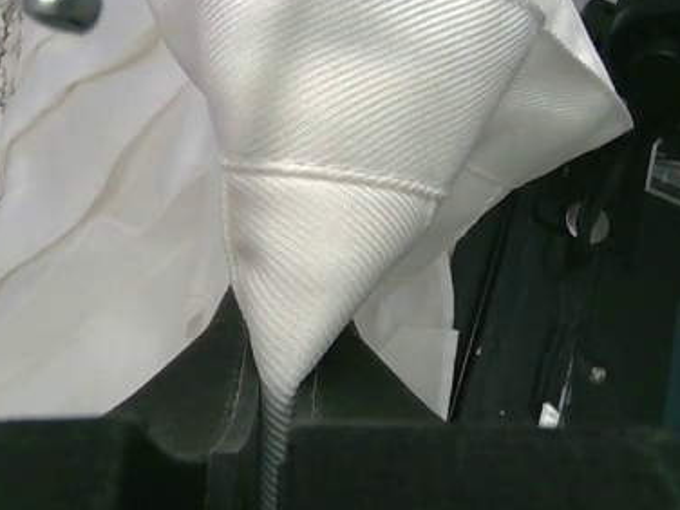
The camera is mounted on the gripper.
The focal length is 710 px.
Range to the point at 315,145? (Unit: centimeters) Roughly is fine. Maybe 9 centimeters.
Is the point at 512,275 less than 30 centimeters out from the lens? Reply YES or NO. NO
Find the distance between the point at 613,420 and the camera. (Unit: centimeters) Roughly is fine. Depth: 43 centimeters.
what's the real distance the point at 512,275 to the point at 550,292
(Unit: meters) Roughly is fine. I'd say 0.03 meters.
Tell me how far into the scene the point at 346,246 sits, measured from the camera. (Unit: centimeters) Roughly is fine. The camera is 9 centimeters from the point at 346,246.
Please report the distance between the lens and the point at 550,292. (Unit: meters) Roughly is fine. I'd estimate 0.45 meters.
